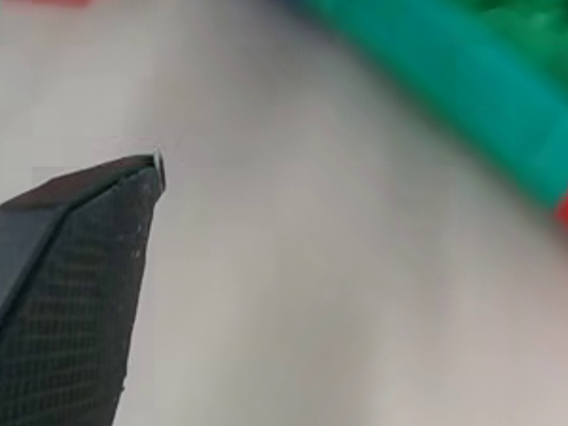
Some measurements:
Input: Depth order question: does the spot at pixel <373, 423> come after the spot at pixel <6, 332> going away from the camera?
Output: Yep.
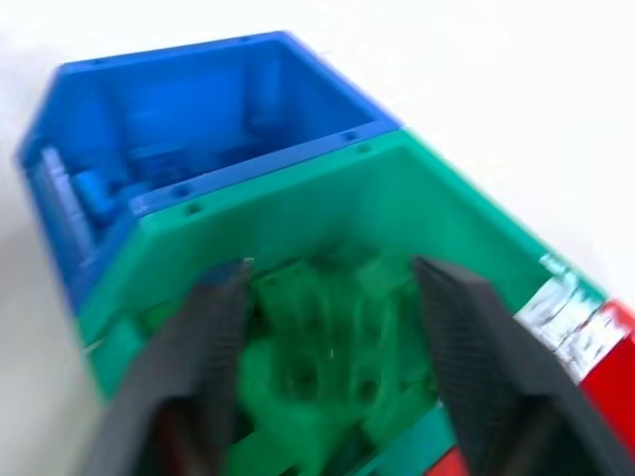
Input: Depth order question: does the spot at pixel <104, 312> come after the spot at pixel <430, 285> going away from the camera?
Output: Yep.
